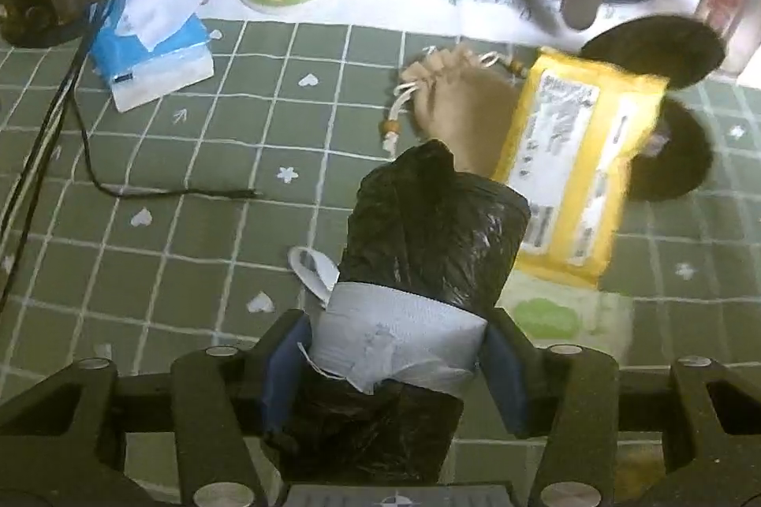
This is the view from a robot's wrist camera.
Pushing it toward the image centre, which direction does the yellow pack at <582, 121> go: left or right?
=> left
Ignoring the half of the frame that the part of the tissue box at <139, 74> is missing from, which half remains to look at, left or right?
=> left
